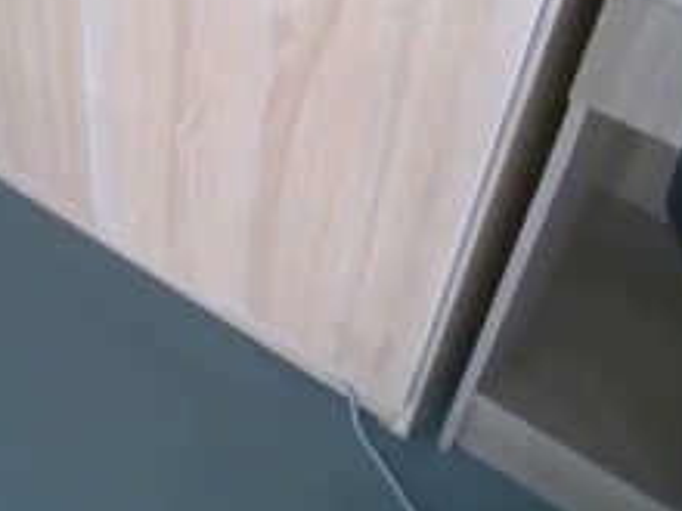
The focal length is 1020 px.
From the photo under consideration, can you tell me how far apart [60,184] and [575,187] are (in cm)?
61.1

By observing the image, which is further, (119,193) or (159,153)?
(119,193)

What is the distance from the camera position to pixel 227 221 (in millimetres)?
1086

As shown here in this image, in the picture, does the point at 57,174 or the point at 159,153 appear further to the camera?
the point at 57,174

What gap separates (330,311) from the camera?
109.3 cm

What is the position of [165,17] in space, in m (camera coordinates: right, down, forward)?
(-0.168, -0.224, 0.940)

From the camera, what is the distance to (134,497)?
1.104 metres

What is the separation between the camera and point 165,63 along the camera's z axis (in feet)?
3.213

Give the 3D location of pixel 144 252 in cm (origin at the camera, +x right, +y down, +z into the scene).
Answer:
(-24.1, -0.2, 120.5)

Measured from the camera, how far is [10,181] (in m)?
1.266

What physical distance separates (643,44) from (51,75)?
2.060 feet

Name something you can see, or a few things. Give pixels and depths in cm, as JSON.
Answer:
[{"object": "grey floor", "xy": [119, 459], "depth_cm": 112.6}]

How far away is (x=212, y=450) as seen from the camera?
1153 millimetres

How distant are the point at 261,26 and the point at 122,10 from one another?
162 millimetres

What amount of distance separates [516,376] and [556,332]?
0.077 metres

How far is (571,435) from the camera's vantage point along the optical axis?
3.655ft

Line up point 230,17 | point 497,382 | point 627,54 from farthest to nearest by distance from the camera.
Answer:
point 497,382 → point 230,17 → point 627,54

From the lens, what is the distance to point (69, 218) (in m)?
1.250
